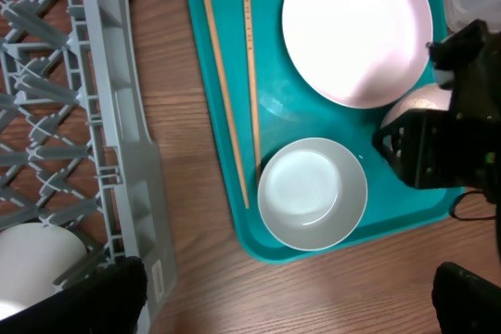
**Imagine someone sliding the dish rack at pixel <89, 105> over to the white bowl at pixel <312, 189>. Right or left, in the image?
(a) left (b) right**
b

**Image-space vertical direction needed to move the white bowl at pixel <312, 189> onto the dish rack at pixel <89, 105>: up or down?
(a) up (b) down**
a

